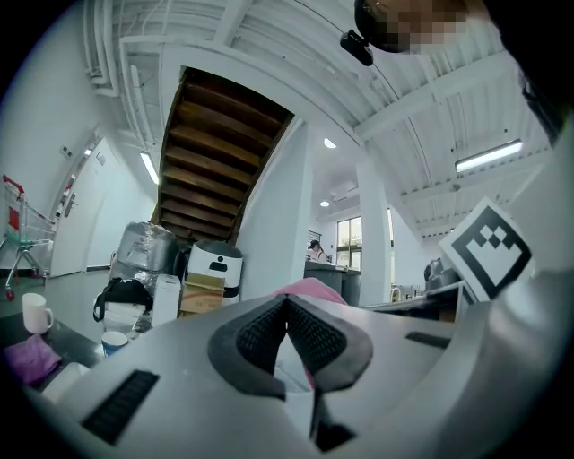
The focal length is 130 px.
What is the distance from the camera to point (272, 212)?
128.5 centimetres

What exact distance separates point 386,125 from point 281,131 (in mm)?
1149

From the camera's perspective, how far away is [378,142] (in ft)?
4.70

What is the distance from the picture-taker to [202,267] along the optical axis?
3.508ft

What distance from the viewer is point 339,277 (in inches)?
47.07

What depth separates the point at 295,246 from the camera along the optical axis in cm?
82.1

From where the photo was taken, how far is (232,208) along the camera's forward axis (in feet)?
6.50

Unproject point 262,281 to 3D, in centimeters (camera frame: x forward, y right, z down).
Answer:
(105.4, -19.5, 43.9)

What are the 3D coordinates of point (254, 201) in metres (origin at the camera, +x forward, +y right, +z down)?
(2.060, -0.500, -0.425)

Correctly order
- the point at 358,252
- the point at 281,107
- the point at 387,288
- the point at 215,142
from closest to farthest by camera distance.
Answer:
the point at 387,288 < the point at 281,107 < the point at 215,142 < the point at 358,252

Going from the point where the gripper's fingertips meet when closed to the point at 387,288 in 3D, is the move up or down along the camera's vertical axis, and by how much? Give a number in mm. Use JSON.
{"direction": "down", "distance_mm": 498}

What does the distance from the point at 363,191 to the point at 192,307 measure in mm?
1988

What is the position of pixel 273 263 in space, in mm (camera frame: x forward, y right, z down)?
(991, -99, 261)

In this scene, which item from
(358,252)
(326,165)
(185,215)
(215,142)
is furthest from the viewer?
(358,252)

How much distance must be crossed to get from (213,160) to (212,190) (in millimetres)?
389

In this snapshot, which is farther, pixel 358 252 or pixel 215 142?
pixel 358 252

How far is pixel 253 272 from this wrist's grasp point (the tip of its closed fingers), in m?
1.27

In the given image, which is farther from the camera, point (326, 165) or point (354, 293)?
point (326, 165)

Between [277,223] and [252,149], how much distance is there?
1.06 metres

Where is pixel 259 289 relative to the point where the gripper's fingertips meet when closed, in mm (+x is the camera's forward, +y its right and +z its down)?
(952, -230, 455)

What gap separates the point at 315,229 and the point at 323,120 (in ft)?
19.09

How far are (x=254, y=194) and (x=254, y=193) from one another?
0.04 meters

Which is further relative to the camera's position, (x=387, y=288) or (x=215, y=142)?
(x=215, y=142)

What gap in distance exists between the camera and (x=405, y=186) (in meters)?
2.03

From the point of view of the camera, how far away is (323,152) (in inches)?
177.95

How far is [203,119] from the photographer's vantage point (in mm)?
1075

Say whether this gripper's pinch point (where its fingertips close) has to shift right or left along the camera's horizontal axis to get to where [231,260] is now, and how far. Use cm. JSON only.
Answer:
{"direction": "left", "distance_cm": 53.3}
